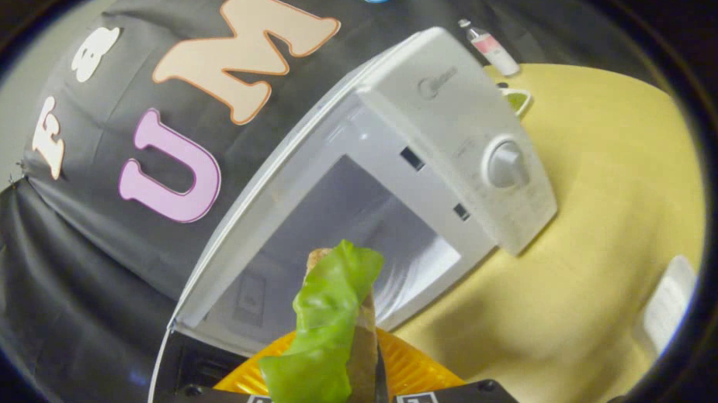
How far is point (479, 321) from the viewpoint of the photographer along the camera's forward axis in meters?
0.220

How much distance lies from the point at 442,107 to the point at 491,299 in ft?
0.750

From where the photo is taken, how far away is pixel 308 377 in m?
0.058

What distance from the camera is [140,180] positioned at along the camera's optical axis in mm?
430

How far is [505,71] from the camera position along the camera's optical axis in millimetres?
412

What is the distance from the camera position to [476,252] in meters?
0.251

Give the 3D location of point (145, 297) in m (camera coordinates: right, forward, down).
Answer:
(-0.643, 0.487, 0.313)

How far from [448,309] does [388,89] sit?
268 mm

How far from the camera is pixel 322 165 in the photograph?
6.50 inches

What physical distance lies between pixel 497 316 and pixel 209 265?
287 mm

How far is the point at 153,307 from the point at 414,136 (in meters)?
0.859

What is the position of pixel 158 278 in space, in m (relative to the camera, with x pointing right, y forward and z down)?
(-0.570, 0.505, 0.237)

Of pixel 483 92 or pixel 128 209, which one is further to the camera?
pixel 128 209

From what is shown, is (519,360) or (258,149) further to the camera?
(258,149)

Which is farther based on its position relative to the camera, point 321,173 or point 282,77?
point 282,77

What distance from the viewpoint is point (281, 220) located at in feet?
0.586

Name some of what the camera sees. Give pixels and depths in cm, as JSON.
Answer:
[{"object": "microwave oven", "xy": [426, 142], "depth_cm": 15.6}, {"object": "sandwich", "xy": [334, 336], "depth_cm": 7.9}]

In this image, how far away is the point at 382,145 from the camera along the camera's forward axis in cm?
17.0
